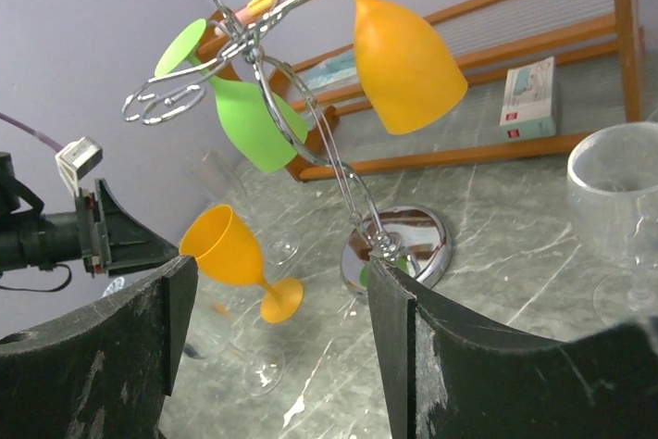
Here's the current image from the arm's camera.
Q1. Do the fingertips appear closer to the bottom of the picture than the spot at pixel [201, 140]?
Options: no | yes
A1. yes

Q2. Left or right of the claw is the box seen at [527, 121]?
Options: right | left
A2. right

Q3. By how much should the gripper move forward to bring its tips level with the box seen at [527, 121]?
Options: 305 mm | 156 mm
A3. 305 mm

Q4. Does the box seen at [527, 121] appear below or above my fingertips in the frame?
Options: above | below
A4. above

